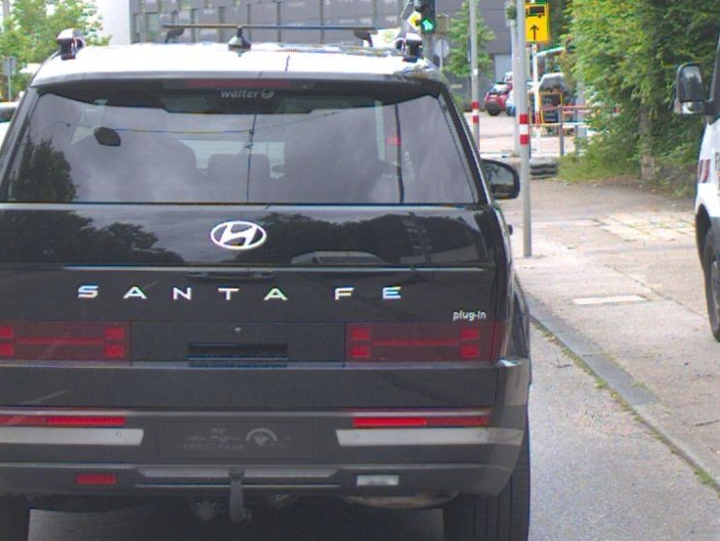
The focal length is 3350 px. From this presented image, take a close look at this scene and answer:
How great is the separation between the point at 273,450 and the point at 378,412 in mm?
328

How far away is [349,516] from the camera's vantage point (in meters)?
9.88

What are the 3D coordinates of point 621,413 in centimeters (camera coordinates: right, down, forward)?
(129, 70, 1652)

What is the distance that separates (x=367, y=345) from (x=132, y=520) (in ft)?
4.21

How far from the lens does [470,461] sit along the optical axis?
32.5 ft

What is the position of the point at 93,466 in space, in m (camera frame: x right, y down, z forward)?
(-0.78, 0.57, 9.86)

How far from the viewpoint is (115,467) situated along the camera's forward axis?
32.3 ft

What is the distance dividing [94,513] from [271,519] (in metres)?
0.84

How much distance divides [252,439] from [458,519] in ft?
2.35

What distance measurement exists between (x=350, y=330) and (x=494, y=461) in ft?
1.88

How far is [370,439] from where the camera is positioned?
9663 mm

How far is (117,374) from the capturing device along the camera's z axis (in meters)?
9.87

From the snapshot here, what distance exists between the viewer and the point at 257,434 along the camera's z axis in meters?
9.90

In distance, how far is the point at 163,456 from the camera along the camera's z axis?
9.66 m

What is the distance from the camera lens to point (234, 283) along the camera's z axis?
388 inches

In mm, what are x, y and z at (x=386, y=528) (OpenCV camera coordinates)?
(84, 822, 10787)

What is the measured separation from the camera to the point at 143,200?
385 inches
